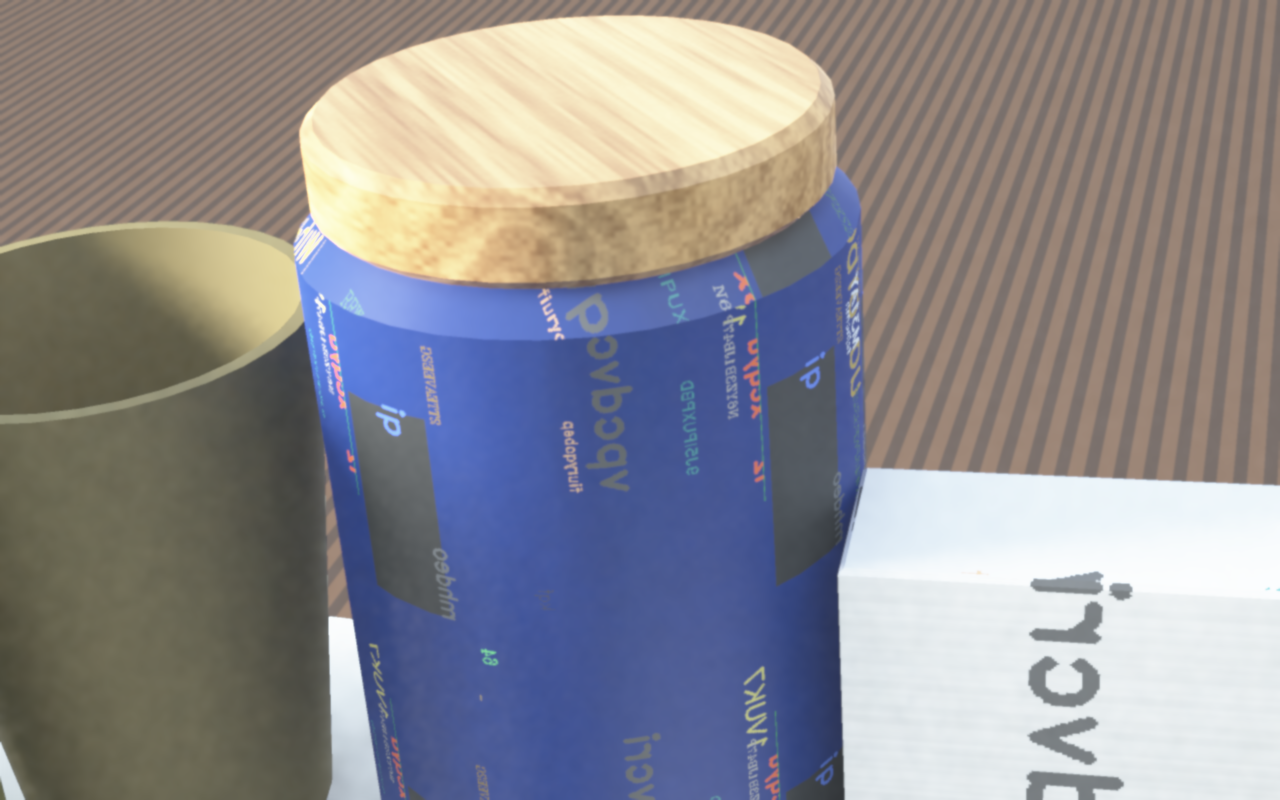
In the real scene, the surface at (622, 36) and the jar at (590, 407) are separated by 0.08 m, point to point.
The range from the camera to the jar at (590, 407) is 0.29 m.
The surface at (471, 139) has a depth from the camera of 0.30 m.
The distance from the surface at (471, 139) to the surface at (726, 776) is 0.11 m.
